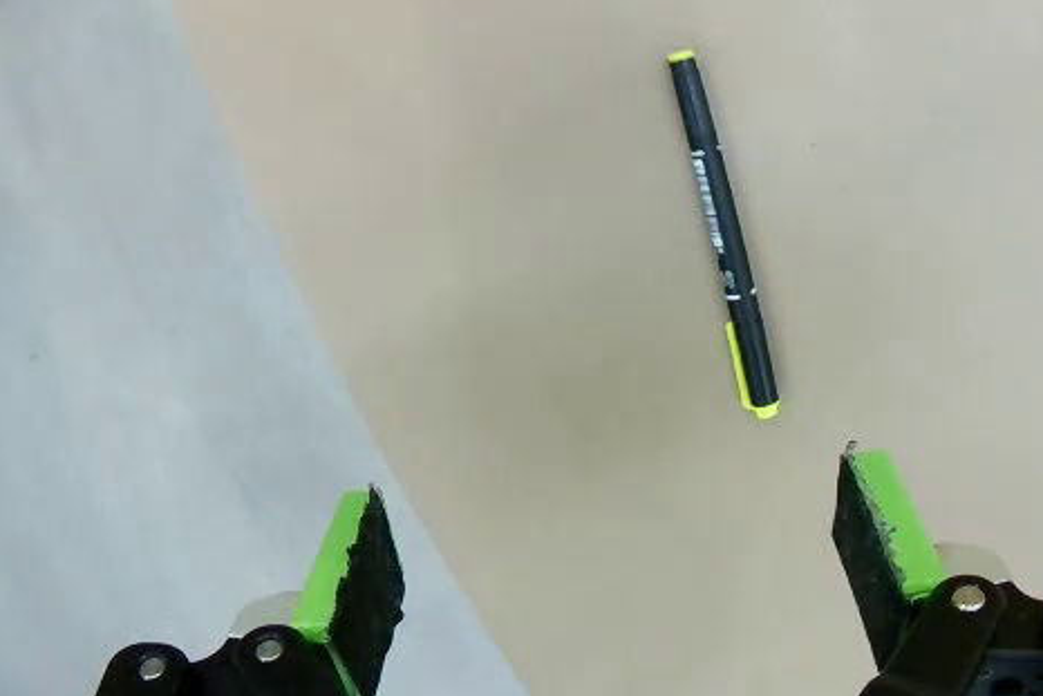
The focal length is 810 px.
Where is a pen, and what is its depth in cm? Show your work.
Location: (721, 236)
Endpoints: (685, 50), (764, 418)
Span in the image = sqrt((764 - 685)^2 + (418 - 50)^2) = 376 px
Real span: about 13.3 cm
Distance = focal length * real span / span in the image = 810 * 13.3 / 376 = 28.7 cm
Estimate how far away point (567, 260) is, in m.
0.292
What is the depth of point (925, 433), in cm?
28.1
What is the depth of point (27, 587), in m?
1.617
